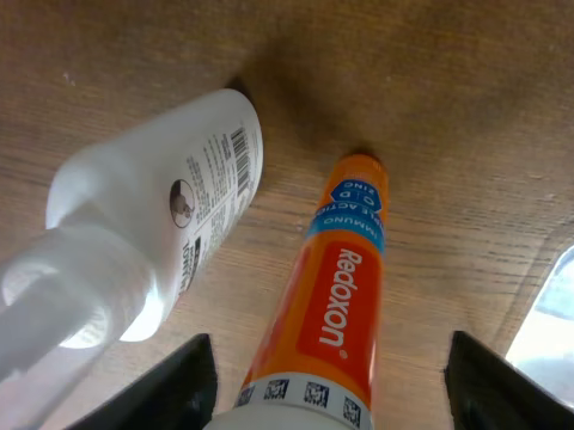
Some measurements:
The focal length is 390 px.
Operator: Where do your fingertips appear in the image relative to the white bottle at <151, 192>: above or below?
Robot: Below.
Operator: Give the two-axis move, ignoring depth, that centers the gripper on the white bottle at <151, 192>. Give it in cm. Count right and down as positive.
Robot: (-4.6, -3.4)
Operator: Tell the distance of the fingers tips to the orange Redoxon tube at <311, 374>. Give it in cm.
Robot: 2.5
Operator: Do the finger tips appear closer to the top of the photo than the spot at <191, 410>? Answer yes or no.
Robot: Yes.
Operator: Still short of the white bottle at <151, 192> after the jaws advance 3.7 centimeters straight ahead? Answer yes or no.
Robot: No.
